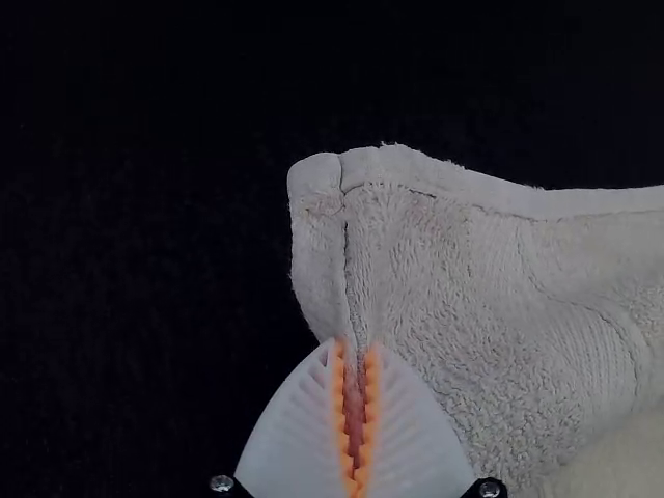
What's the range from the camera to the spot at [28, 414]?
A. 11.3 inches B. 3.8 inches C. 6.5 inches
C.
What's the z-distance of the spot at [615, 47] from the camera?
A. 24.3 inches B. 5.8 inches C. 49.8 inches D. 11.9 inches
D.
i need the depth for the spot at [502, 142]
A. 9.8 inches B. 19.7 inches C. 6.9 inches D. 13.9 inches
A.
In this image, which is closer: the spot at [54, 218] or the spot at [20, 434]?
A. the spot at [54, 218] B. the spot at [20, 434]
B.
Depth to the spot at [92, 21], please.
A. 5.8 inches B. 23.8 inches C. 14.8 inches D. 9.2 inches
D.
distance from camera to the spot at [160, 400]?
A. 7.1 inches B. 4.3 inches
A.
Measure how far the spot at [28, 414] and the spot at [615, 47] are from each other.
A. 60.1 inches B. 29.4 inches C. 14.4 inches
C.
